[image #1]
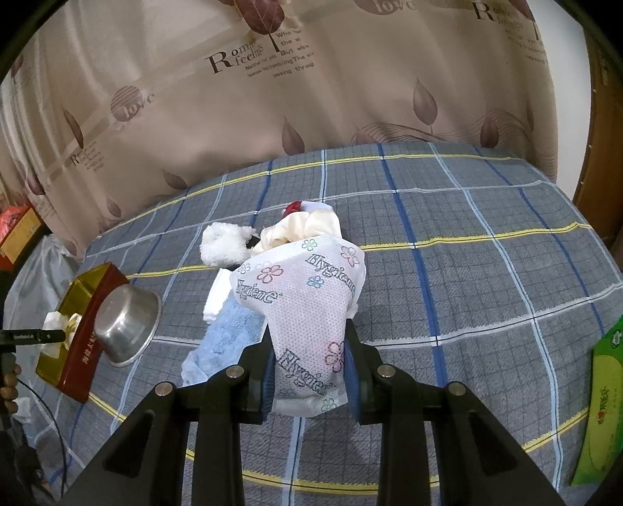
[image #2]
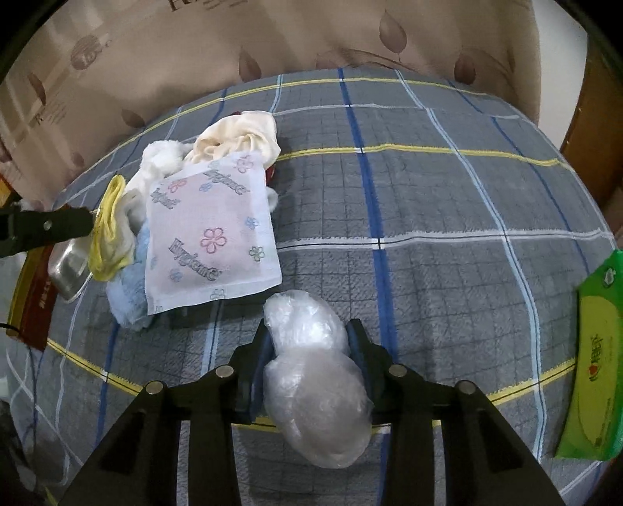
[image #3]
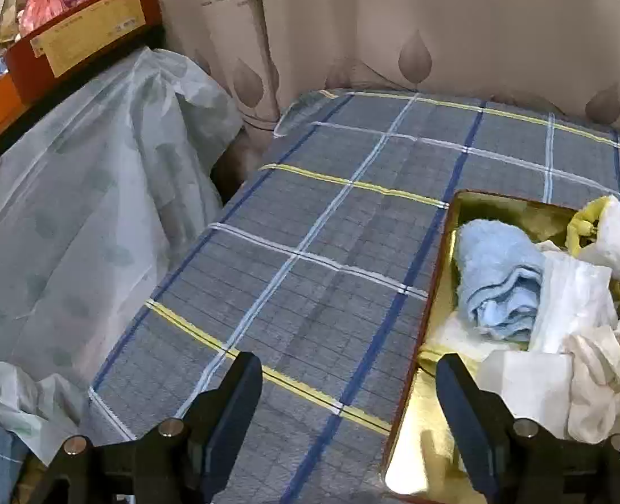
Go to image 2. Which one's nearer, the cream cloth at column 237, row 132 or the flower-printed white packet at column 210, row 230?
The flower-printed white packet.
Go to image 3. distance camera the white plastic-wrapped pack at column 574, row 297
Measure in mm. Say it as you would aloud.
One hundred fifty-three millimetres.
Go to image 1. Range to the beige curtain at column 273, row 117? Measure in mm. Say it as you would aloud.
Three hundred eighty millimetres.
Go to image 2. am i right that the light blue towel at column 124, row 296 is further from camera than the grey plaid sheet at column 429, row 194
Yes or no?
No.
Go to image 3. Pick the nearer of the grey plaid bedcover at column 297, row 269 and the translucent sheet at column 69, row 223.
The grey plaid bedcover.
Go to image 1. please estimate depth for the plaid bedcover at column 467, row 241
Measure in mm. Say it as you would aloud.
Two hundred twenty millimetres.
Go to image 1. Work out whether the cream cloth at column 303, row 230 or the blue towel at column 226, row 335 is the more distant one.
The cream cloth.
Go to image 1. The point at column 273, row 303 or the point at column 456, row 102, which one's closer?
The point at column 273, row 303.
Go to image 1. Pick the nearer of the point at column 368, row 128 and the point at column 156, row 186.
The point at column 368, row 128.
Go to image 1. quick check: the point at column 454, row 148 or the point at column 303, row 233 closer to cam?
The point at column 303, row 233.
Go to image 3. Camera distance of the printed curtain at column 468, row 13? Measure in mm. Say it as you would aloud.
Three hundred forty-seven millimetres.
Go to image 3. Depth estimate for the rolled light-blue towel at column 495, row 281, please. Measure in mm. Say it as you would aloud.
One hundred eighty-nine millimetres.
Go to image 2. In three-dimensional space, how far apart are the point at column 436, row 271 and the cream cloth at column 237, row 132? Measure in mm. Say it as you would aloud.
One hundred eighty-one millimetres.
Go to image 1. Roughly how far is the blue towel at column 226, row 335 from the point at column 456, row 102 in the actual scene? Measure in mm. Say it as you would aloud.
Five hundred twenty-two millimetres.
